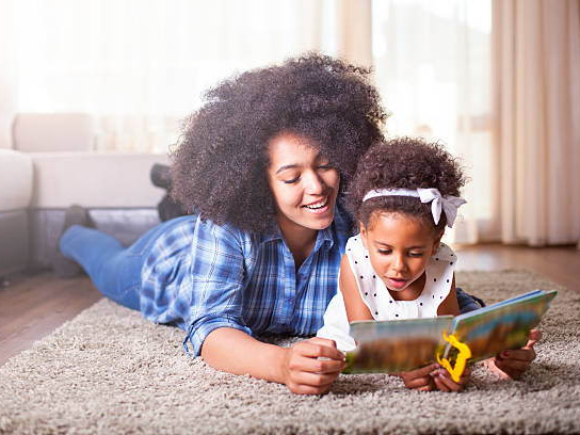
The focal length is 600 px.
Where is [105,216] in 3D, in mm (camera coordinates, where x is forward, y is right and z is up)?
(2653, -816, 2)

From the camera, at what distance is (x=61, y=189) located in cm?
265

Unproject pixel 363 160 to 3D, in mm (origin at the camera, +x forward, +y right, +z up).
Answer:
(1294, 157, 122)

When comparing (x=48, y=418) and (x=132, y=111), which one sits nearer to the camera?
(x=48, y=418)

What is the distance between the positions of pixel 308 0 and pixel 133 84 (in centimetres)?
122

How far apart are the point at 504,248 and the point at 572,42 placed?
1308mm

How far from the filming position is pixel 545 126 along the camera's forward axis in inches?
143

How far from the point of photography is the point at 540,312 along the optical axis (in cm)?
108

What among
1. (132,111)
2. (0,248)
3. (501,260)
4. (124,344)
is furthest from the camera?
(132,111)

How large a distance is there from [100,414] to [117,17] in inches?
130

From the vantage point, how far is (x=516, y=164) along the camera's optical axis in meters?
3.69

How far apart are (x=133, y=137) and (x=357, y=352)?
3.12 metres

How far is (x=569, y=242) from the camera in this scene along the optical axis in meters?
3.64

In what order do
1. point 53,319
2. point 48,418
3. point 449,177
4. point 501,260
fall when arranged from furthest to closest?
point 501,260
point 53,319
point 449,177
point 48,418

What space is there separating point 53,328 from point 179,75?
244 cm

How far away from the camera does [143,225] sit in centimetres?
265

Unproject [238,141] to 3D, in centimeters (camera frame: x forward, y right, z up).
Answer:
(137, -12, 17)

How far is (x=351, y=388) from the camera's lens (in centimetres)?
114

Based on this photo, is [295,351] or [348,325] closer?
[295,351]

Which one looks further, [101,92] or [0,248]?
[101,92]

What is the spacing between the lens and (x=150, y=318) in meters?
1.75

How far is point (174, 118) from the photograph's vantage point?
152 inches

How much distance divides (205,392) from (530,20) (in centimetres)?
323
